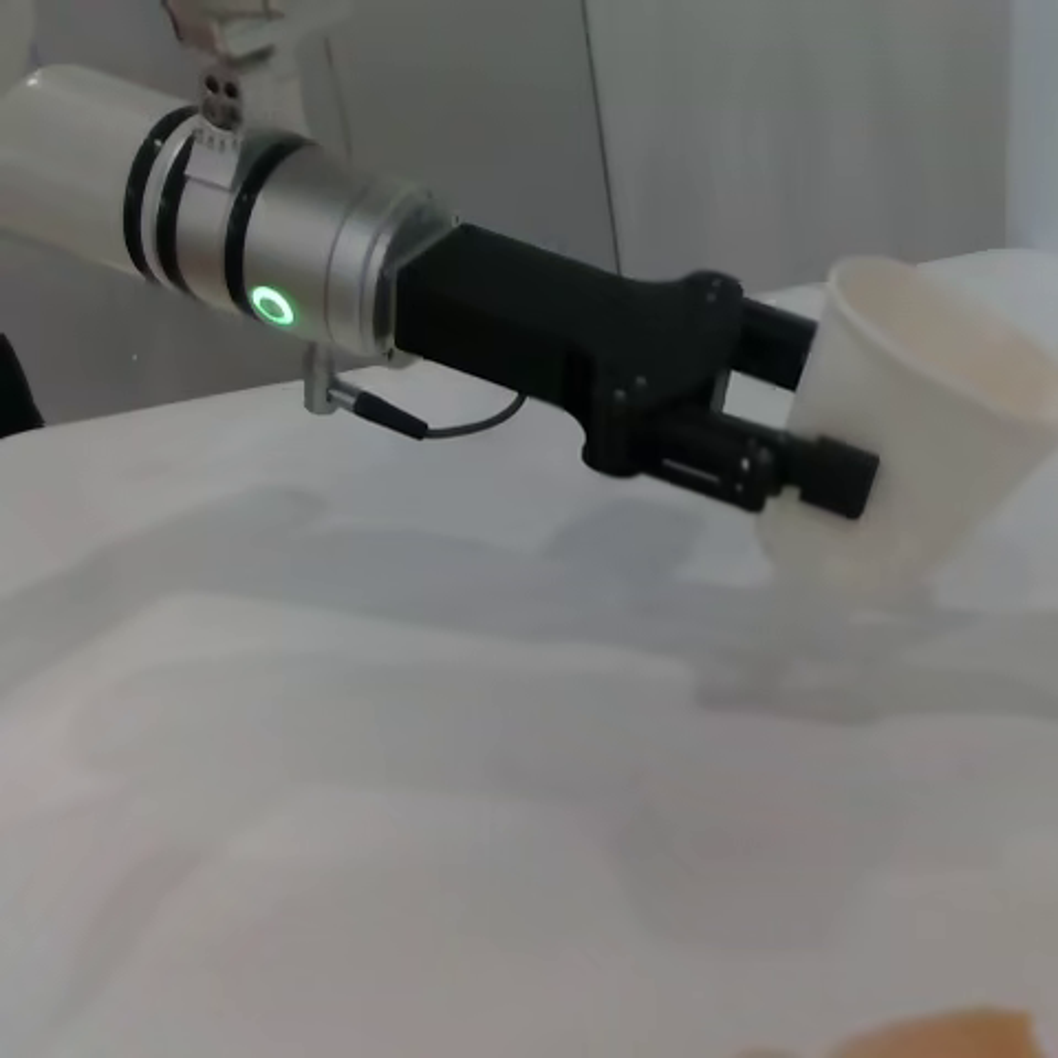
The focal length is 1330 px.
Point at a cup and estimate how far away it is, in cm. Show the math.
Location: (922, 375)
Edges: (795, 407), (1027, 476)
Size in the image = √((1027 - 795)² + (476 - 407)²) = 242 px
Physical size ≈ 6.6 cm
Distance from the camera = focal length × physical size / size in the image = 1330 × 6.6 / 242 = 36.3 cm
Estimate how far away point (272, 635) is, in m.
0.477
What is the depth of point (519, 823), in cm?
37.9
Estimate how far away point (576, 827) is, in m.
0.375
